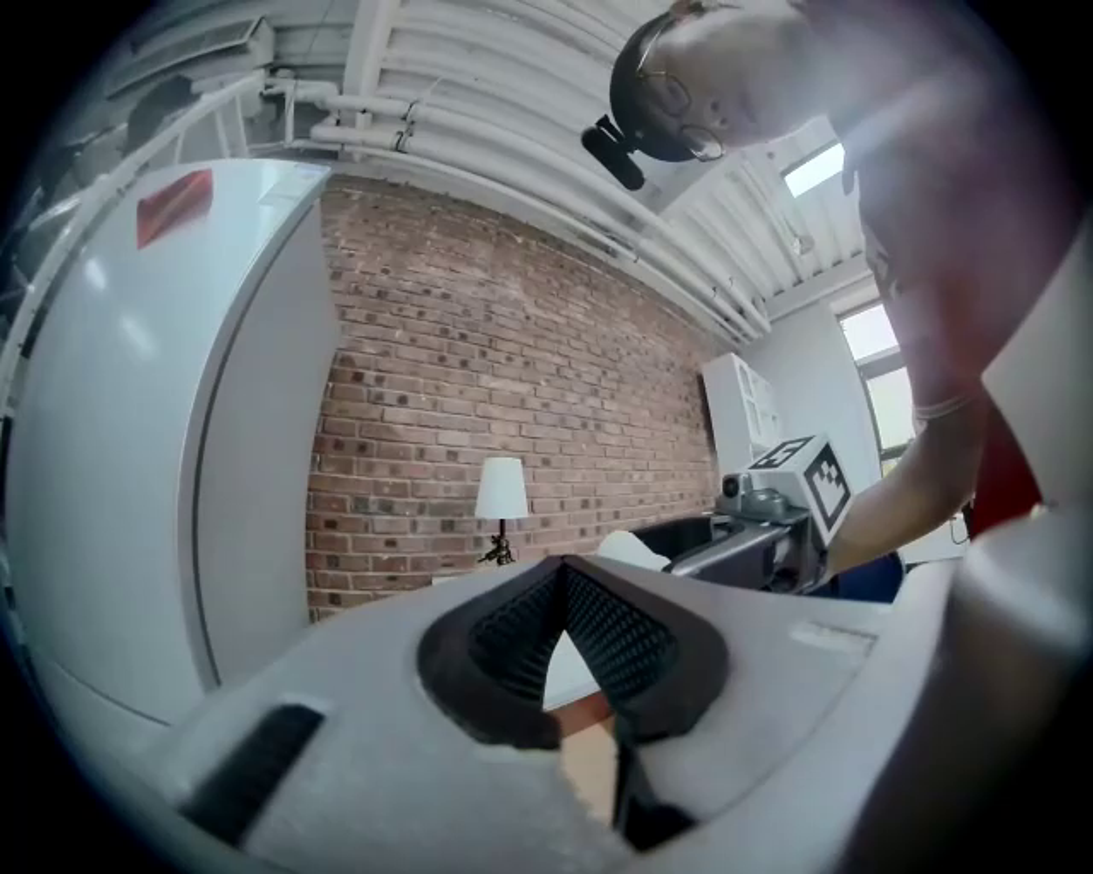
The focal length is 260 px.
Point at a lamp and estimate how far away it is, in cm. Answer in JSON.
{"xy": [502, 499], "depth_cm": 69.9}
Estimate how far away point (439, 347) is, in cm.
90.2
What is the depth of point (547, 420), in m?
1.066
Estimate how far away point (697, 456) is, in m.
1.584
